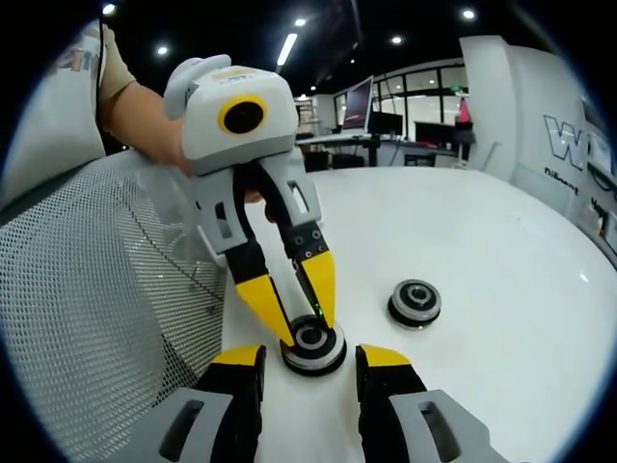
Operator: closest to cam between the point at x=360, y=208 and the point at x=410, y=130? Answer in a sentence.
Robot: The point at x=360, y=208 sits closer.
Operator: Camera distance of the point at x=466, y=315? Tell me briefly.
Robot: 13.4 cm.
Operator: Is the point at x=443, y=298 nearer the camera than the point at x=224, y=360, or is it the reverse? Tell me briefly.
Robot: Should be the point at x=224, y=360.
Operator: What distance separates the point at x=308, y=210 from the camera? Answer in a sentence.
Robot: I'd say 13.3 cm.
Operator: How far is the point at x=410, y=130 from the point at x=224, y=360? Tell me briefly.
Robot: ~422.1 cm
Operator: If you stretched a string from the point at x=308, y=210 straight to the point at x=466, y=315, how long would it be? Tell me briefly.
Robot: Estimated: 16.4 cm.
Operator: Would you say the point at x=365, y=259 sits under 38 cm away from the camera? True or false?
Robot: true
